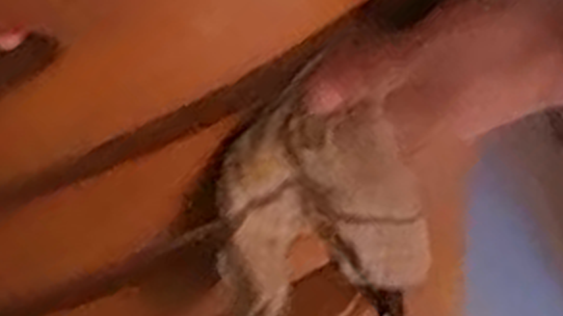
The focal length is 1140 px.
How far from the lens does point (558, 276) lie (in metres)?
1.166

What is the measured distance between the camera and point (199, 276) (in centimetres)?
57.7

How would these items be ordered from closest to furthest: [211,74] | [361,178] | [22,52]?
[22,52], [211,74], [361,178]

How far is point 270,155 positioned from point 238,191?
0.024m

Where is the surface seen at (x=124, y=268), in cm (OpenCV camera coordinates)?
(-7.2, 5.1, 54.1)

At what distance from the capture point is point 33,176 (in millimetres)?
424

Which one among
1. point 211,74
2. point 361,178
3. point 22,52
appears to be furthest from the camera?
point 361,178

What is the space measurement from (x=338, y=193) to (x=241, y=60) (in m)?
0.078

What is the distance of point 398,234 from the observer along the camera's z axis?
19.16 inches

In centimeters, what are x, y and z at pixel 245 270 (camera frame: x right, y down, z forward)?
(-1.5, 4.8, 48.8)

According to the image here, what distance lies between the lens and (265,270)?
488mm

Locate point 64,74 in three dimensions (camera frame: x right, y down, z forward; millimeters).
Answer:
(-69, -27, 374)

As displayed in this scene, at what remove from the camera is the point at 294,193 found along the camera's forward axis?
1.582ft

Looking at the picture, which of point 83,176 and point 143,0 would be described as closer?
point 143,0

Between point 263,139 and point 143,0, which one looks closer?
point 143,0

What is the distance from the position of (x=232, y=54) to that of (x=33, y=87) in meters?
0.068

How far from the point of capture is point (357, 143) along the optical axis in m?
0.442

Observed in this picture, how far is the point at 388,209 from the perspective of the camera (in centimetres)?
47.5

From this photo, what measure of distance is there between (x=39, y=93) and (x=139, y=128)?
52 millimetres

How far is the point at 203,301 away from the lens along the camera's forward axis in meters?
0.593

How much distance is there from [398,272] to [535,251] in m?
0.705

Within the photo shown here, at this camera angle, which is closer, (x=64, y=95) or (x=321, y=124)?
(x=64, y=95)

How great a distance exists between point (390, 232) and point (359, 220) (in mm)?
19
